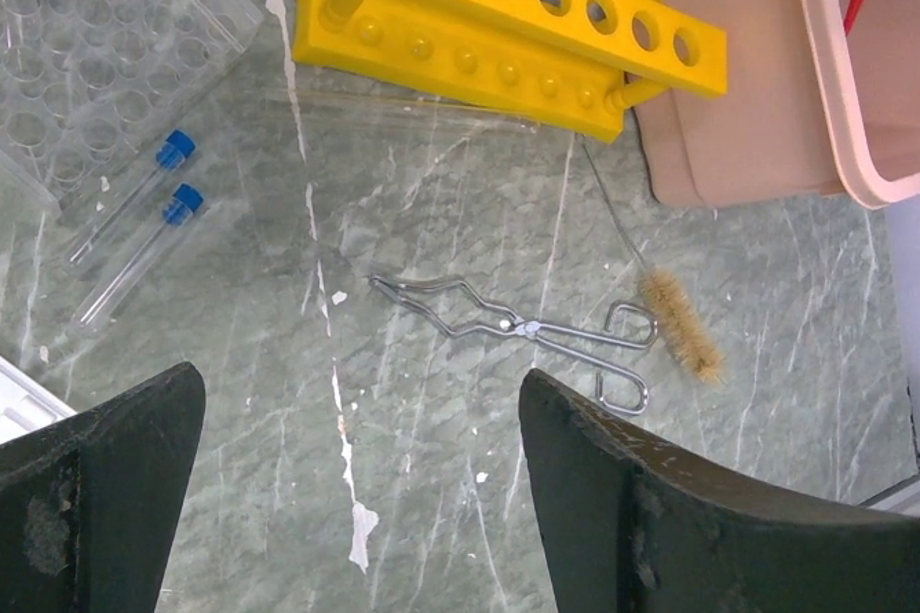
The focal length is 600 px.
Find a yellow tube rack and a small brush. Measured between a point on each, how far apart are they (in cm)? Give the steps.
Yellow tube rack: at (456, 39), depth ≈ 35.1 cm
Small brush: at (696, 350), depth ≈ 42.4 cm
Gap in the image plane ≈ 26.2 cm
Depth gap = 42.4 - 35.1 = 7.3 cm
Straight-line distance = sqrt(gap in the image plane^2 + depth gap^2) = sqrt(26.2^2 + 7.3^2) = 27.2 cm
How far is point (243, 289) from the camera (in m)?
0.305
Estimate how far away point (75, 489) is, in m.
0.087
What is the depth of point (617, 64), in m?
0.311
